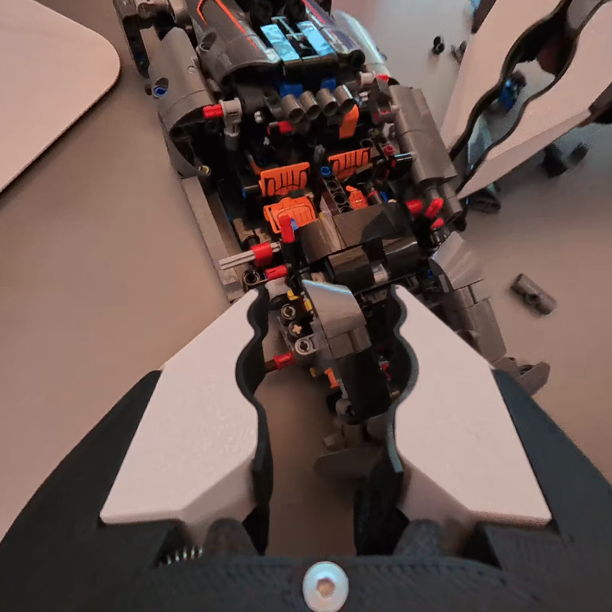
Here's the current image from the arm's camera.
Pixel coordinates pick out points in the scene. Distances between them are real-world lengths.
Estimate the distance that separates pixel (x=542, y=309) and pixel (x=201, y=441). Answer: 197 mm
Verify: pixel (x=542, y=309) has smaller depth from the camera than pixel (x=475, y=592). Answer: no
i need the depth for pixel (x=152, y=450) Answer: 72 mm
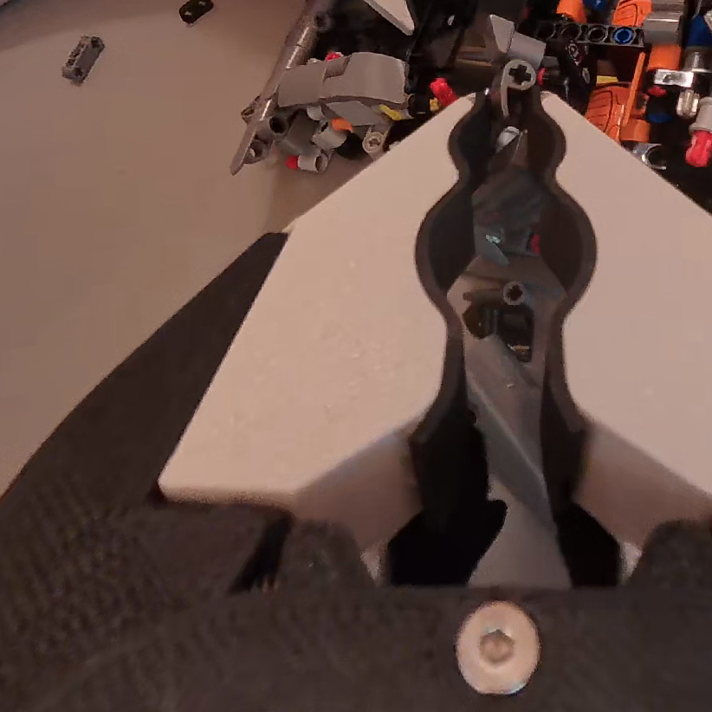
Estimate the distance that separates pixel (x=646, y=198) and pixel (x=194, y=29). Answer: 285 mm
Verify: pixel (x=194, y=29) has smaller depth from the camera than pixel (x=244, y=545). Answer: no
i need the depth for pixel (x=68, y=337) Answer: 296 mm
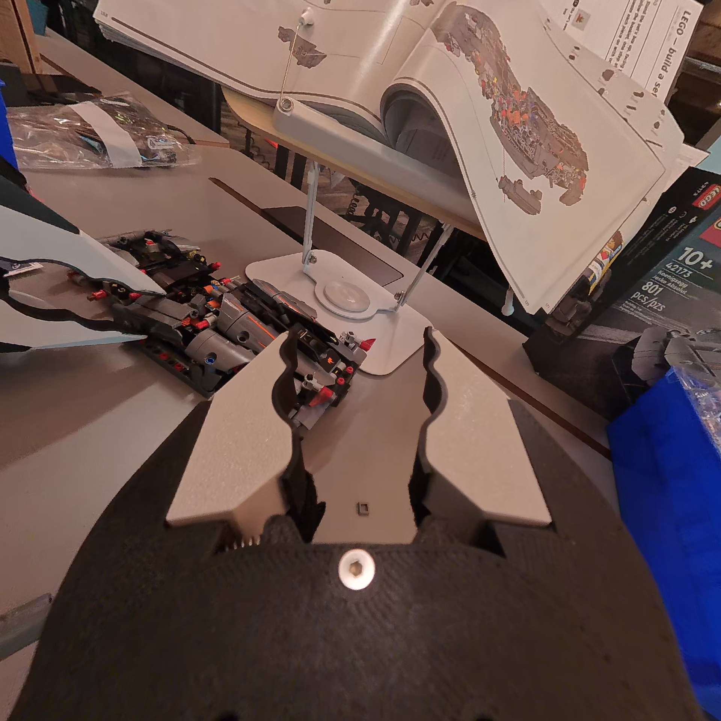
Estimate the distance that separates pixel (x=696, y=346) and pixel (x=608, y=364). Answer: 77 mm
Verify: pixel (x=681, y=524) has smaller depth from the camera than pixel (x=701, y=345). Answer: yes
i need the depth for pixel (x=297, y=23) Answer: 259 mm
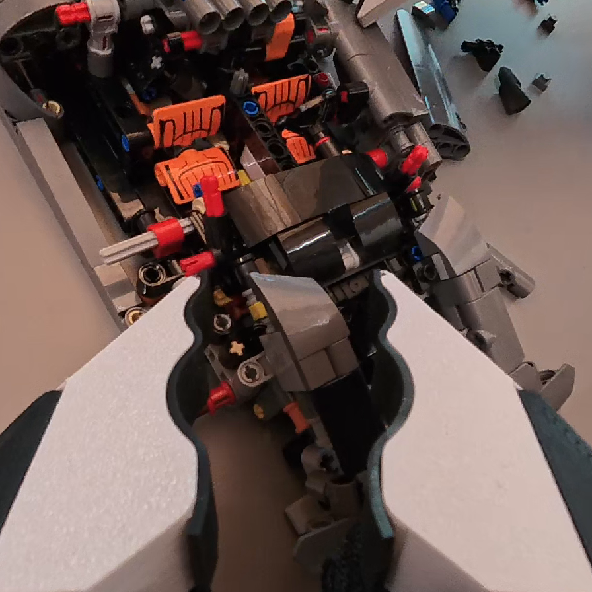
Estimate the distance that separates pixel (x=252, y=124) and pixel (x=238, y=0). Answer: 32 mm
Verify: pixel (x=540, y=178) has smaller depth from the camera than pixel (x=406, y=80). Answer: no
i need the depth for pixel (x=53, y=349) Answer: 152 mm
